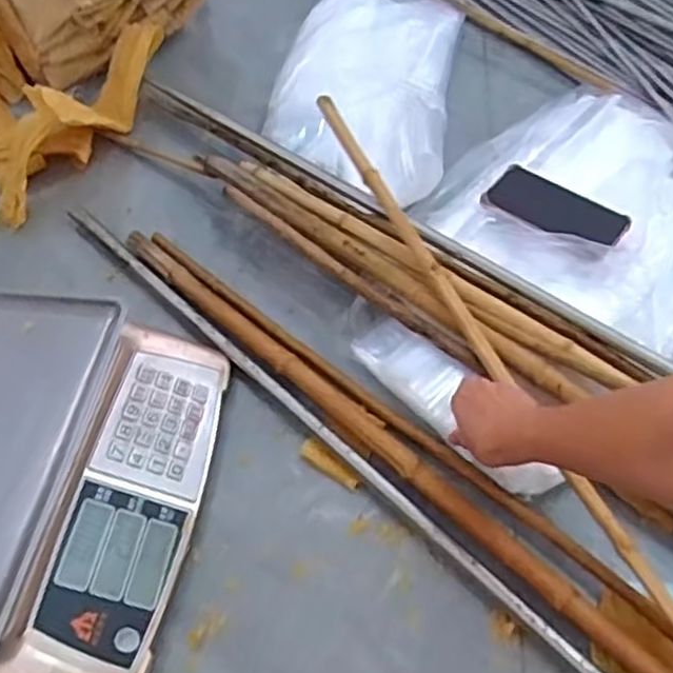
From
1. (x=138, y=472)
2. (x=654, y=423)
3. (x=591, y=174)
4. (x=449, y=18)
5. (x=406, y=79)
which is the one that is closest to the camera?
(x=654, y=423)

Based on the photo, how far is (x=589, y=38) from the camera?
1.102 metres

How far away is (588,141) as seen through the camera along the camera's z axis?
2.989ft

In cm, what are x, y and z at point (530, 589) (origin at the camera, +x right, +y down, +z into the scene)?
(16.6, 21.4, 65.3)

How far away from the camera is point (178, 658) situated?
2.143 ft

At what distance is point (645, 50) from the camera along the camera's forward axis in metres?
1.063

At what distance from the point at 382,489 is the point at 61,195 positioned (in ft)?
1.946

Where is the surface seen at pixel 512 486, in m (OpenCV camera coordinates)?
(0.163, 0.137, 0.698)

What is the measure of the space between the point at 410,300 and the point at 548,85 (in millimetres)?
523

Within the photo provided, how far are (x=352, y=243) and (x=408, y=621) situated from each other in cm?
38.6

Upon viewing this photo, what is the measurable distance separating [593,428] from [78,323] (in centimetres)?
48.4

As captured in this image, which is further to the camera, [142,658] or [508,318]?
[508,318]

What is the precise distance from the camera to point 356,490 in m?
0.712

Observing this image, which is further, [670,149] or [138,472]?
[670,149]

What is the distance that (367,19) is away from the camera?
3.677 feet

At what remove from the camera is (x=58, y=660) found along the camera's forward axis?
0.605 meters

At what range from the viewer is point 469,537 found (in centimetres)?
67.9

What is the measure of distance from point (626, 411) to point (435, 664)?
0.309m

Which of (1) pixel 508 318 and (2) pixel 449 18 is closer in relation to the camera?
(1) pixel 508 318

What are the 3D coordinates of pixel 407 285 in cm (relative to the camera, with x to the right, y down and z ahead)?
(7.6, -5.6, 79.1)

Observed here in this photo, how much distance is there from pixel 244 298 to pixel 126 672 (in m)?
0.398

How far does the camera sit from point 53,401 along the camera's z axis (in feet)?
2.285

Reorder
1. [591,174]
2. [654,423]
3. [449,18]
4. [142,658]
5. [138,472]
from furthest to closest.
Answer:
[449,18]
[591,174]
[138,472]
[142,658]
[654,423]
